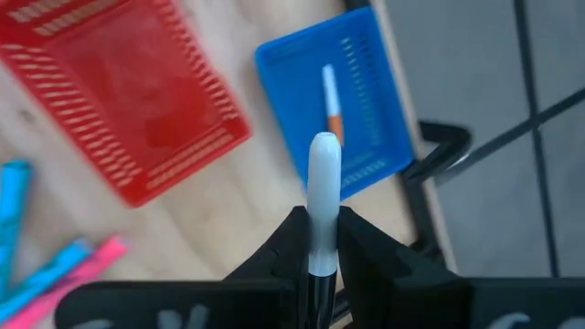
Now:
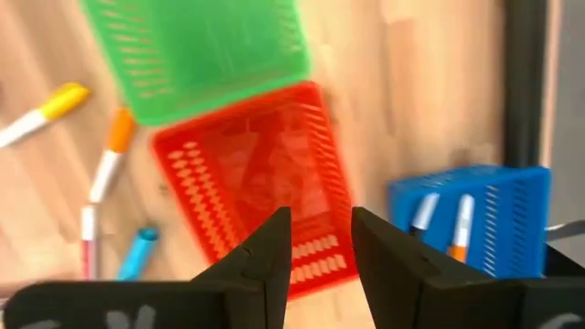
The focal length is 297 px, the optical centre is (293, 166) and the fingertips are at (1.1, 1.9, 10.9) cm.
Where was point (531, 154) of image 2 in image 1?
[364, 4]
